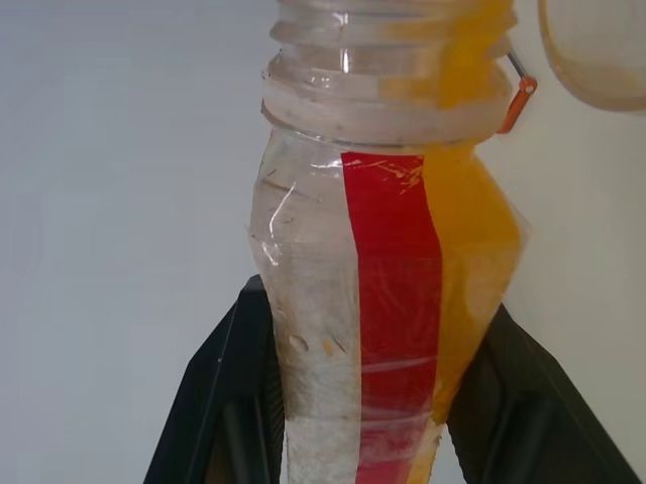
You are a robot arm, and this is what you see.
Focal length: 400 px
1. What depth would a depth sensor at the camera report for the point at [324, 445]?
7.8 centimetres.
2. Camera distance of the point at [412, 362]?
6.4 centimetres.
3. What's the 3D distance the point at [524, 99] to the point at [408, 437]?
40.7 centimetres.
